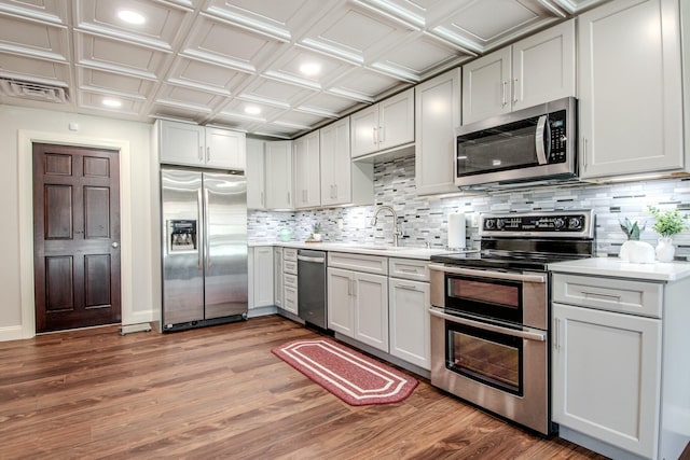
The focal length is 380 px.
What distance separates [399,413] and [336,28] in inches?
97.0

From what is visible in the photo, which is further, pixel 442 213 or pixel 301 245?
pixel 301 245

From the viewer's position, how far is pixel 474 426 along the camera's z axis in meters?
2.15

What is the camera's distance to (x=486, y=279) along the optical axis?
2.25 meters

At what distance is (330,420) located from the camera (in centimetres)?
223

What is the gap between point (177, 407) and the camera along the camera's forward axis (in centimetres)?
241

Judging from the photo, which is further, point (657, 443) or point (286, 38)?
point (286, 38)

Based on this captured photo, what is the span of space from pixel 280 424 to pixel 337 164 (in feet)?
9.09

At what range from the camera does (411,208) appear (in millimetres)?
3742

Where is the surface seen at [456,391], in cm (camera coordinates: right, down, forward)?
(72, 104, 244)

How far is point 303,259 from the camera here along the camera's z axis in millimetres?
4176

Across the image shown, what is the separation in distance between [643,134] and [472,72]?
119cm

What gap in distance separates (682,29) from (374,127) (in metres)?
2.29

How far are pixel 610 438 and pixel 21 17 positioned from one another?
3.92 meters

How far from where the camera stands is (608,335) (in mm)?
1773

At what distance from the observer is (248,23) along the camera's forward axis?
235 cm

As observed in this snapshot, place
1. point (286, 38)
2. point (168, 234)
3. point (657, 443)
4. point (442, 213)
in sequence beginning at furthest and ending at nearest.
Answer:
point (168, 234), point (442, 213), point (286, 38), point (657, 443)

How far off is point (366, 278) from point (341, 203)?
122 cm

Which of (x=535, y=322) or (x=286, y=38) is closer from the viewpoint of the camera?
(x=535, y=322)

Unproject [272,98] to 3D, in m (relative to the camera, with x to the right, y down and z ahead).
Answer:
(-0.71, -1.28, 3.69)

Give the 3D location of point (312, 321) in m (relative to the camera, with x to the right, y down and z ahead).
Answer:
(-0.35, 0.98, 4.05)

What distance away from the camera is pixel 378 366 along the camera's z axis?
302 centimetres

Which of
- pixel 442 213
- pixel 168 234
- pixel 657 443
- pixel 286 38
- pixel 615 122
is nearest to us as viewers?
pixel 657 443
